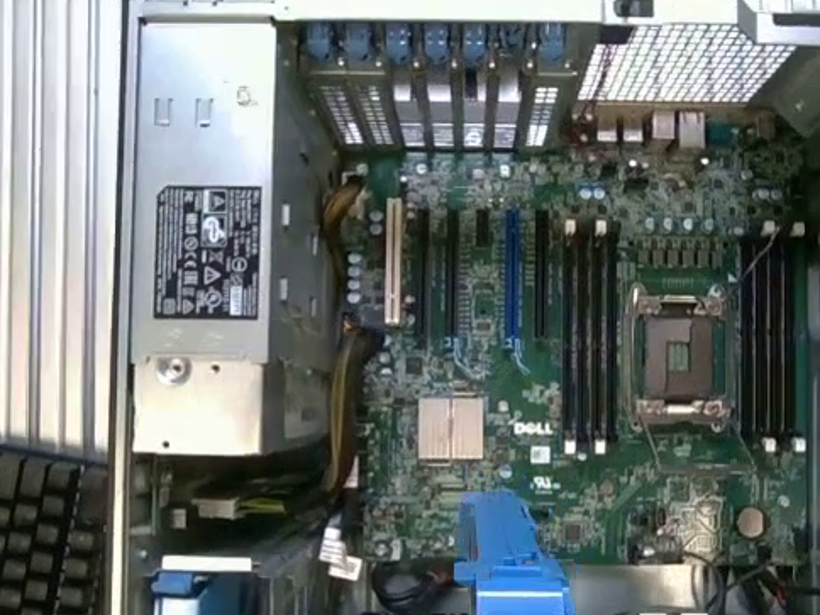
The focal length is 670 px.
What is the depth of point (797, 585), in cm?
46.2
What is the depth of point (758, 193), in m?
0.464
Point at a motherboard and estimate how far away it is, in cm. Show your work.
Pixel: (590, 310)
Edge pixels: (571, 151), (585, 561)
Size in pixels = √((585 - 571)² + (561 - 151)²) = 410 px
Physical size ≈ 28.8 cm
Distance from the camera = focal length × physical size / size in pixels = 670 × 28.8 / 410 = 47.1 cm
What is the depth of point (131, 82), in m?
0.319
